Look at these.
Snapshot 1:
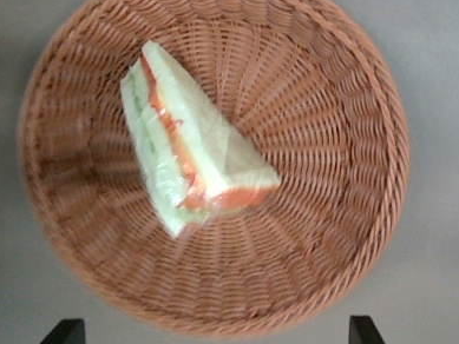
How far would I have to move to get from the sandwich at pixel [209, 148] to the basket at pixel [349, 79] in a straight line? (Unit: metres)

0.124

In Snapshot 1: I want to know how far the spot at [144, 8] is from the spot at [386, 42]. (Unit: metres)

0.192

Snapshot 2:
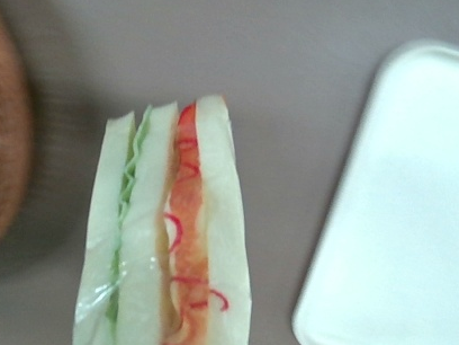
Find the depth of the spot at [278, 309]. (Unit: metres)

0.377

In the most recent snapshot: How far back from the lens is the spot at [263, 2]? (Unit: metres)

0.329

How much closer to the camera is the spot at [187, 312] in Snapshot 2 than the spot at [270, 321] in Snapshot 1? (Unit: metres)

0.280

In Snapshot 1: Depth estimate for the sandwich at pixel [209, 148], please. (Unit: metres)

0.291

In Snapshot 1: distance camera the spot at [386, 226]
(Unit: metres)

0.340

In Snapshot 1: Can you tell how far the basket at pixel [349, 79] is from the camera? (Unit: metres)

0.334

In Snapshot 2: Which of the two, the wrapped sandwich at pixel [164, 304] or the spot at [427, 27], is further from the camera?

spot at [427, 27]

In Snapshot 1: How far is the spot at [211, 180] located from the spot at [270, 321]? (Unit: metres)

0.159

